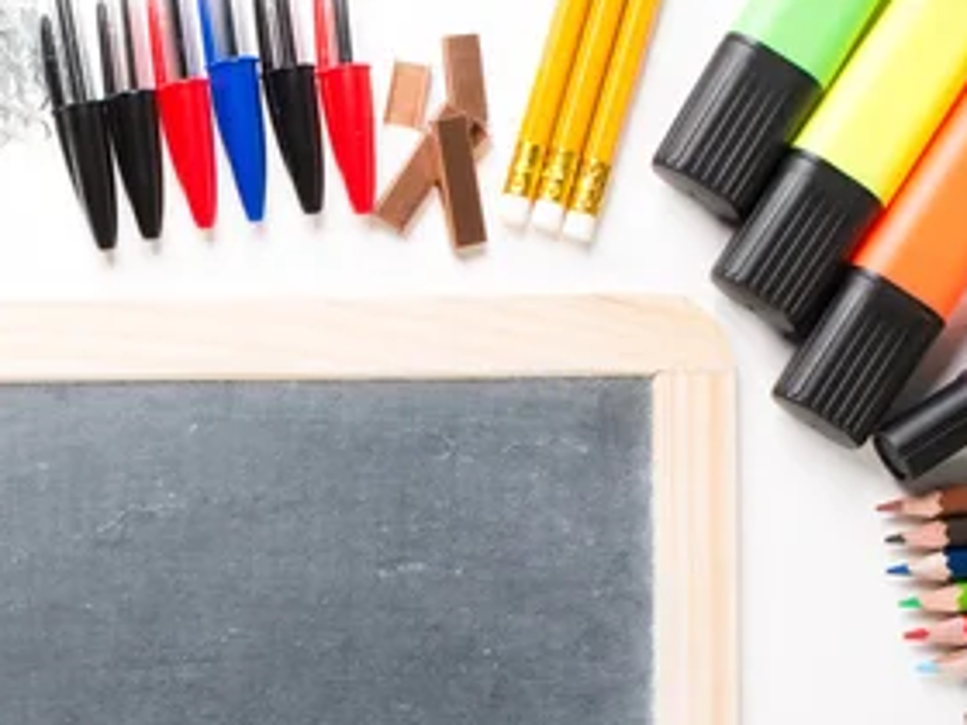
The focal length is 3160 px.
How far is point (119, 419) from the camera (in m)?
0.71
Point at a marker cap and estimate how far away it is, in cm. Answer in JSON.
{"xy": [737, 129], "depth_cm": 69.6}
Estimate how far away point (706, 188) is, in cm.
70.1
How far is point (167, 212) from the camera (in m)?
0.72
